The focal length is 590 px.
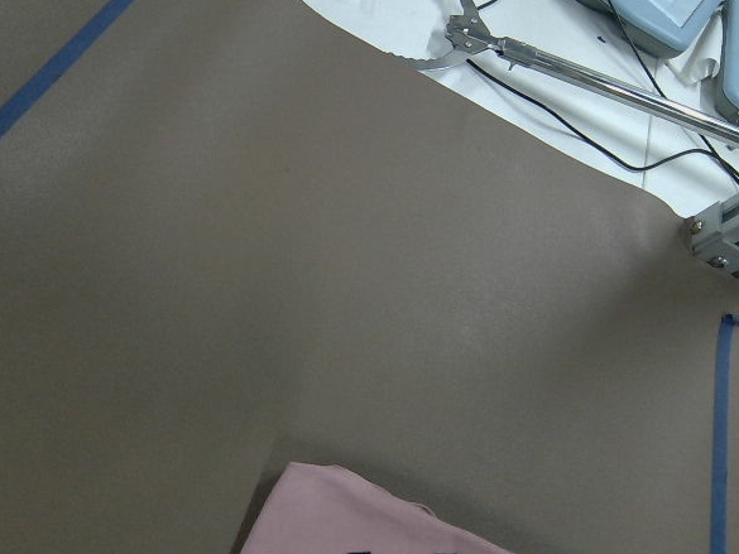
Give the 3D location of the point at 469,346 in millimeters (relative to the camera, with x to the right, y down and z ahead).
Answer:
(50, 35, 298)

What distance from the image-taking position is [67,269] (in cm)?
24.5

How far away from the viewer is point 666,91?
64.3cm

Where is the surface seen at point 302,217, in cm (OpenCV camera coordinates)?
(-3.4, -3.0, 29.6)

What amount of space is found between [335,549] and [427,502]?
0.150ft

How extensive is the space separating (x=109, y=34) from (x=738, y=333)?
405 mm

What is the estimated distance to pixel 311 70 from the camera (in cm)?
33.9

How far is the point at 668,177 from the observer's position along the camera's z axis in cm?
58.5

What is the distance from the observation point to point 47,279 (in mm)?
240

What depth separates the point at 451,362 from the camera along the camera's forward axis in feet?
0.95

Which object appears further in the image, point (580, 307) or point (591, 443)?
point (580, 307)

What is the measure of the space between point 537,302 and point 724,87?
484 mm

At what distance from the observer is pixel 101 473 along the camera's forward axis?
0.22 metres

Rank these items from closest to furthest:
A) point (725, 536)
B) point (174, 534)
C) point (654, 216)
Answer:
point (174, 534) → point (725, 536) → point (654, 216)

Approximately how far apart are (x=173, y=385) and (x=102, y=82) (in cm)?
15.8

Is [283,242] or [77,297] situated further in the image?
[283,242]

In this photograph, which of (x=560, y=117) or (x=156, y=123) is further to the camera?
(x=560, y=117)

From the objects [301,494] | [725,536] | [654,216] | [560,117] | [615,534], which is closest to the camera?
[301,494]

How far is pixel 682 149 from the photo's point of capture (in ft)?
2.01

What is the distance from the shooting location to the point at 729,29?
2.273 ft

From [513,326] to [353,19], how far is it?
1.130 ft

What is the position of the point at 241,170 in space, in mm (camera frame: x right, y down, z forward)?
(-64, -53, 295)

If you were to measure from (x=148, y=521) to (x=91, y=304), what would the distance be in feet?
0.29
